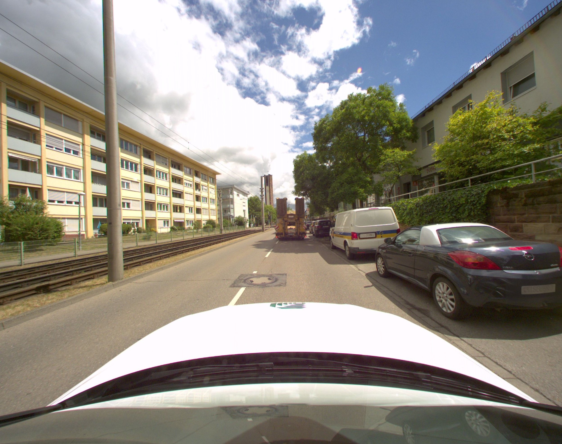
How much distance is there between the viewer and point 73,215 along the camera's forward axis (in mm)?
22969

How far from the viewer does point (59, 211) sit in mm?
21782

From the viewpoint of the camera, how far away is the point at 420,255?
154 inches

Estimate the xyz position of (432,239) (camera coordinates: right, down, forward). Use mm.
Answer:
(2665, 311, 3802)

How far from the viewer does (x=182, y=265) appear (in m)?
8.19

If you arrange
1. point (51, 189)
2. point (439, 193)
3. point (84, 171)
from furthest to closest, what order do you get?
point (84, 171) → point (51, 189) → point (439, 193)

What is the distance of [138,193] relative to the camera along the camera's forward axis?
3130 cm

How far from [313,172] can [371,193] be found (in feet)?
13.8

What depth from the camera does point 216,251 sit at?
39.6 ft

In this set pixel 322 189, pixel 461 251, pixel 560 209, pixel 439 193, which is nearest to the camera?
pixel 461 251

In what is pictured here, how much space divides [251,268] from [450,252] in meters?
5.48

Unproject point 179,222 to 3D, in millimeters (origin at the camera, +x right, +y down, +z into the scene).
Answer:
(-19280, 158, 41788)

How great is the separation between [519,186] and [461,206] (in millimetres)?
1384

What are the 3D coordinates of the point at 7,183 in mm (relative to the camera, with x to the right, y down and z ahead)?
(-22244, -3093, 18042)

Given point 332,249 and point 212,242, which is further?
point 212,242

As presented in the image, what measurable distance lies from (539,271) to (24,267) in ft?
56.1

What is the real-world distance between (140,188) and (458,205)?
36.4 meters

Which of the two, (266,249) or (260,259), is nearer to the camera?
(260,259)

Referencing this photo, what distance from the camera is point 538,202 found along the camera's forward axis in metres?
4.15

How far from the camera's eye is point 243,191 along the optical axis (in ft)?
249

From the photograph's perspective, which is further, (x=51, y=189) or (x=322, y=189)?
(x=51, y=189)

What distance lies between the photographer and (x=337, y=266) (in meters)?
7.34

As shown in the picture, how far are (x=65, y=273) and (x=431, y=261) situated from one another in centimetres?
1149
